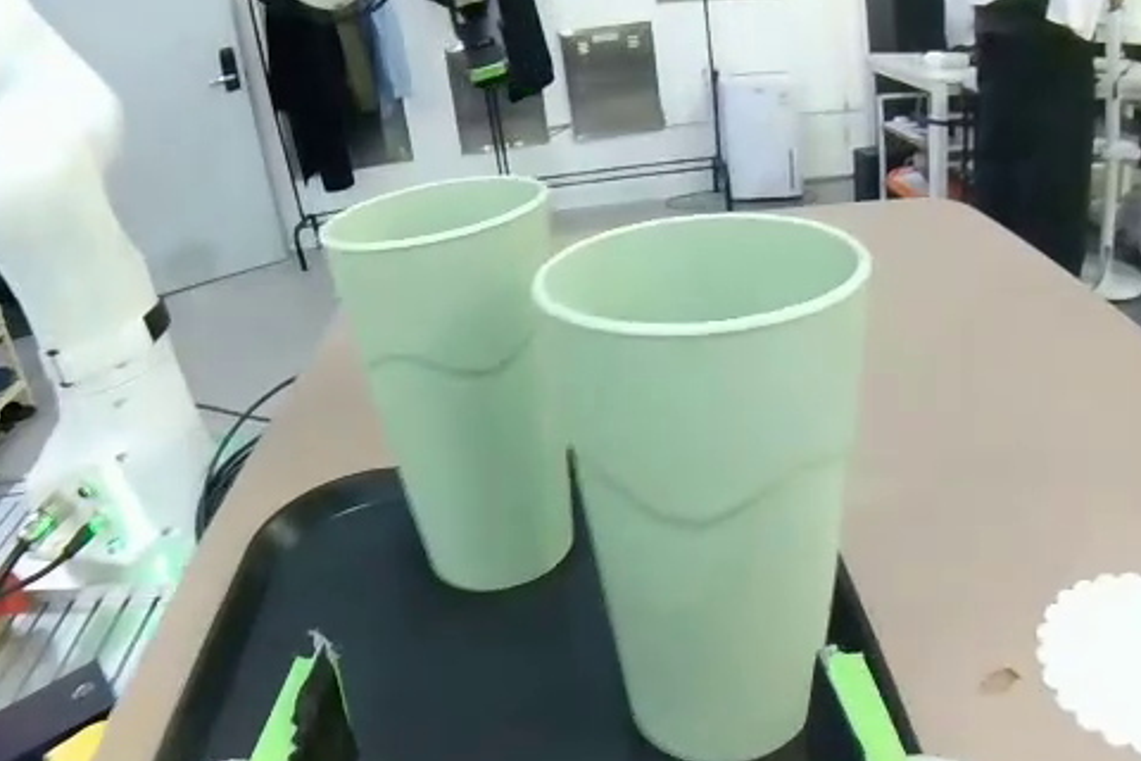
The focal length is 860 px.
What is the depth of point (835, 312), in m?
0.19
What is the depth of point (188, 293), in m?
3.86
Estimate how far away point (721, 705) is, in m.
0.25
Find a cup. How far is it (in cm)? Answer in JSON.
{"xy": [431, 262], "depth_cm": 27.9}
